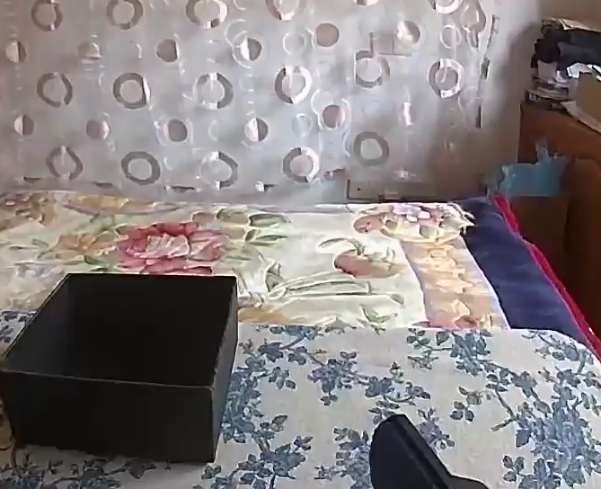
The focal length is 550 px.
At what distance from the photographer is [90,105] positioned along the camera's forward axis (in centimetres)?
208.0

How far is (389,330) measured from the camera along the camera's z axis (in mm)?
433

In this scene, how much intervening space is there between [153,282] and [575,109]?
6.217ft

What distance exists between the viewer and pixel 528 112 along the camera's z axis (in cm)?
210.7

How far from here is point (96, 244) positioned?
129.2cm

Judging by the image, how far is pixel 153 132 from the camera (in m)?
2.144

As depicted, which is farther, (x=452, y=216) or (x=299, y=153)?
(x=299, y=153)

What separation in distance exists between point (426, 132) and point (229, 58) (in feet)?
2.716

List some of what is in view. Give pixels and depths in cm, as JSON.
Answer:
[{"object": "curtain", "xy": [220, 22], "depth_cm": 200.5}]

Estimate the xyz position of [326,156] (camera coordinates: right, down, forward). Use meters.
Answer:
(0.113, -0.350, 2.230)

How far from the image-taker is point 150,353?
14.95 inches

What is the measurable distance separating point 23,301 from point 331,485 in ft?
2.992

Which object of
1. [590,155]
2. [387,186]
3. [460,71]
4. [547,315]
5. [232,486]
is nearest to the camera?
[232,486]

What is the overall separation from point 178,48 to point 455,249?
1.336 m

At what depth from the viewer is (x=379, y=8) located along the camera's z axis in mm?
2005

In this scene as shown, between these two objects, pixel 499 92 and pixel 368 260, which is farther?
pixel 499 92

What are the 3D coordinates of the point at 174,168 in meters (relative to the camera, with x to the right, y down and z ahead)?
(-0.506, -0.312, 2.207)

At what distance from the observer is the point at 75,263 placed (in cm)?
117.8
